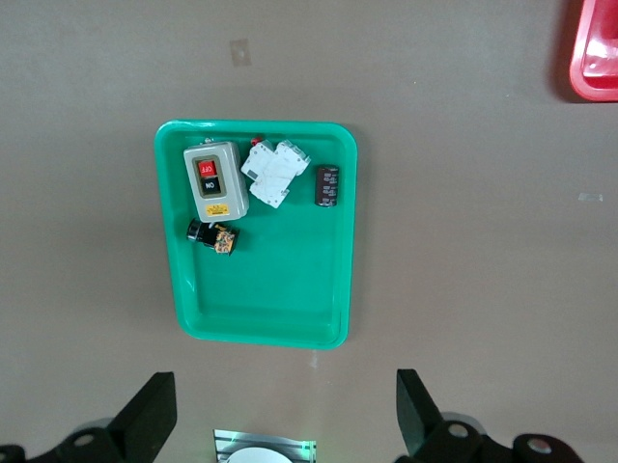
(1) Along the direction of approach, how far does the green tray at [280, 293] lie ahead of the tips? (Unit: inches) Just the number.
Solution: 15.9
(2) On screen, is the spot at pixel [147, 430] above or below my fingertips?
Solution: below
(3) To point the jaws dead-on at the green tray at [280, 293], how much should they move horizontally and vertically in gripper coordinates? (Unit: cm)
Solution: left by 3.9, down by 6.2
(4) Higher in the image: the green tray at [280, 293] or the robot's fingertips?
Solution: the green tray at [280, 293]
